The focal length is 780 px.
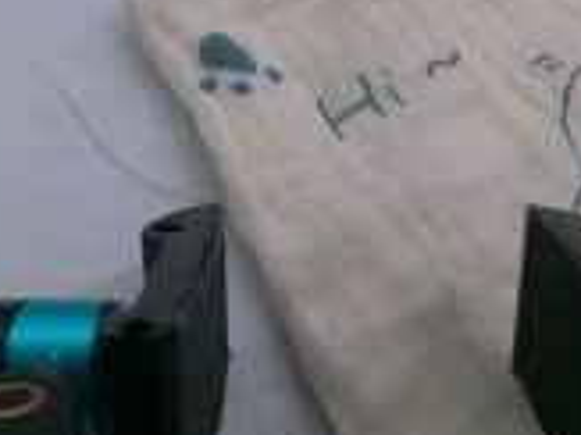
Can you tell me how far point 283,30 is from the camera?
144 mm

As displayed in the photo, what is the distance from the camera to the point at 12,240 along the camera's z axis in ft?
0.381

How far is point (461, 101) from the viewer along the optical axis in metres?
0.138

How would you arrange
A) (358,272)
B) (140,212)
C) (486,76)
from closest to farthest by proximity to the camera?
1. (358,272)
2. (140,212)
3. (486,76)

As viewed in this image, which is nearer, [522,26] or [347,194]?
[347,194]

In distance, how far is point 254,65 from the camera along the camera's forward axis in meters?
0.139

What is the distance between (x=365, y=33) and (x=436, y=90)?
1.8cm

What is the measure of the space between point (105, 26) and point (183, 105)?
2.3 centimetres

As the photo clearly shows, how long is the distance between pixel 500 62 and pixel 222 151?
0.056 meters

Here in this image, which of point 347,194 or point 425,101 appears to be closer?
point 347,194

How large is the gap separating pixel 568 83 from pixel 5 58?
0.100m

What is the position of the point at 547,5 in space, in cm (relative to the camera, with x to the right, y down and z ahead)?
(5.1, -4.2, 15.4)

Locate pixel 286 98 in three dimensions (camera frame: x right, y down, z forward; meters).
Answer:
(-0.001, -0.021, 0.135)

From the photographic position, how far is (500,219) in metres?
0.109

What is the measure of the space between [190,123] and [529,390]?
0.234 feet

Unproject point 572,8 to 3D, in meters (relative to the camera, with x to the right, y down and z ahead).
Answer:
(0.056, -0.042, 0.155)

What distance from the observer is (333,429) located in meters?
0.106

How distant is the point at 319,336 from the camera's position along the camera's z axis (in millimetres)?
105

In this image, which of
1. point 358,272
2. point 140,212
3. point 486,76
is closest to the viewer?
point 358,272

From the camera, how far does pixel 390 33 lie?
0.475ft

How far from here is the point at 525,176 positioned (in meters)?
0.119

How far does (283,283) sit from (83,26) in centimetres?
6.8
